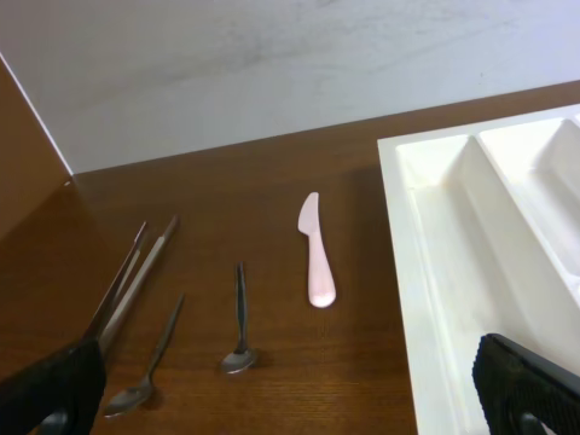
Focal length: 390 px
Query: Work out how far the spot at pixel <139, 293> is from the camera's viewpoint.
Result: ~0.383 m
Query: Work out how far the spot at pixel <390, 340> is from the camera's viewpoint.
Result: ~0.270 m
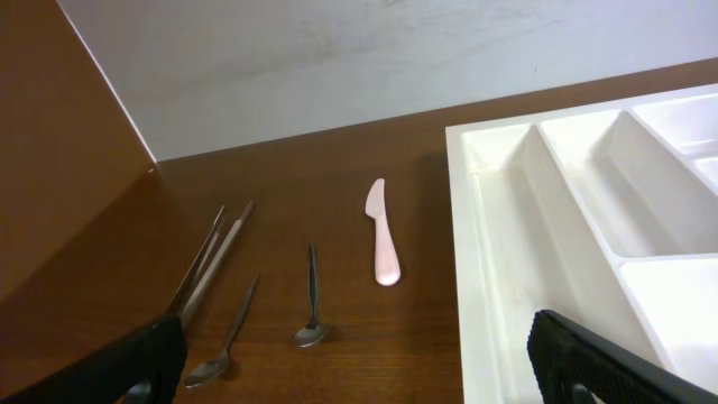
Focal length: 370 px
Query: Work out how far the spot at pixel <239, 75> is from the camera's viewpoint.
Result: ~0.585 m
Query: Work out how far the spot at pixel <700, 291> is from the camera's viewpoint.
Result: ~0.216 m
